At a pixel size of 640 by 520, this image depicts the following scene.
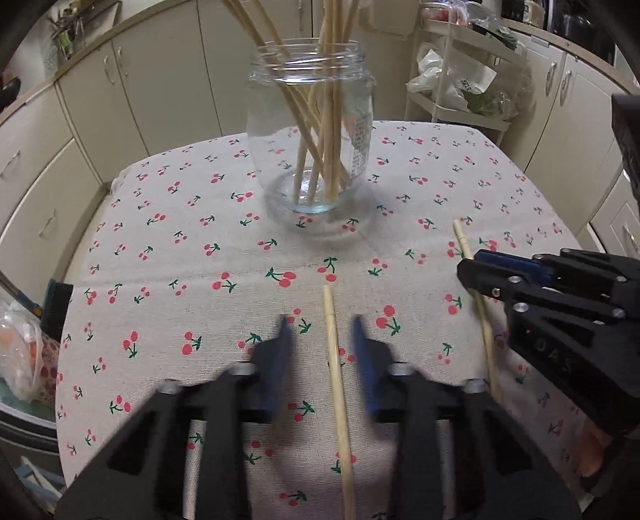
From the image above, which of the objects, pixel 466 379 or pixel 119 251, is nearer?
pixel 466 379

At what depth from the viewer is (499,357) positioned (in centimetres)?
11.3

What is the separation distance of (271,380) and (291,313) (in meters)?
0.07

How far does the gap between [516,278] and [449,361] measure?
0.191 feet

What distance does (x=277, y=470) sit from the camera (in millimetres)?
85

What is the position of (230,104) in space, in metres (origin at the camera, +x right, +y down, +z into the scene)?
(-0.329, -0.587, 0.749)

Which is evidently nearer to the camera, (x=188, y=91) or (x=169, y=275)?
(x=169, y=275)

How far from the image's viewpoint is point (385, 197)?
193 millimetres

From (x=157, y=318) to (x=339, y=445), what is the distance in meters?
0.13

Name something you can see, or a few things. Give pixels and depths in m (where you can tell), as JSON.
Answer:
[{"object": "cherry-print tablecloth", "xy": [160, 247], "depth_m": 0.163}, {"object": "glass jar", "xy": [310, 132]}, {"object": "plastic bag", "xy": [23, 359]}]

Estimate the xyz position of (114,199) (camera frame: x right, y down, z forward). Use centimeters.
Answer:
(-22.7, -6.8, 19.9)

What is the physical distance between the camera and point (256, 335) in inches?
5.05

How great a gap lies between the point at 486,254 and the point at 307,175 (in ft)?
0.42

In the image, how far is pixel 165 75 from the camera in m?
0.58

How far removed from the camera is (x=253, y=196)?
0.641 feet

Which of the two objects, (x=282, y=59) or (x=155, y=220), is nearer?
(x=282, y=59)

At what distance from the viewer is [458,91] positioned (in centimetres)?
51.7

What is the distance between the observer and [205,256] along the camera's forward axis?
15.9 centimetres
